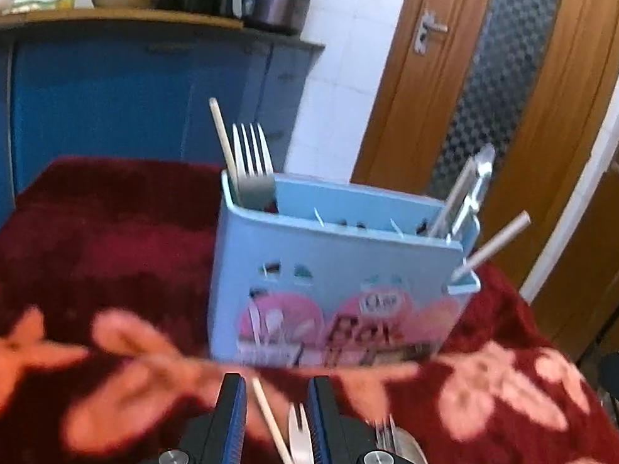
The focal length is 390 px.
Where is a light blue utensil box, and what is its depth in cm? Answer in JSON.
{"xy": [305, 287], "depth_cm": 22.2}
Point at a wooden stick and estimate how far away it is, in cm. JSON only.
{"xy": [213, 106], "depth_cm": 20.9}
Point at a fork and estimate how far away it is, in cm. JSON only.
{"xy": [256, 183], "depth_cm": 23.7}
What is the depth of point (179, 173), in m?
0.465
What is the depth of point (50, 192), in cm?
36.9
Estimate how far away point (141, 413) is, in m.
0.201
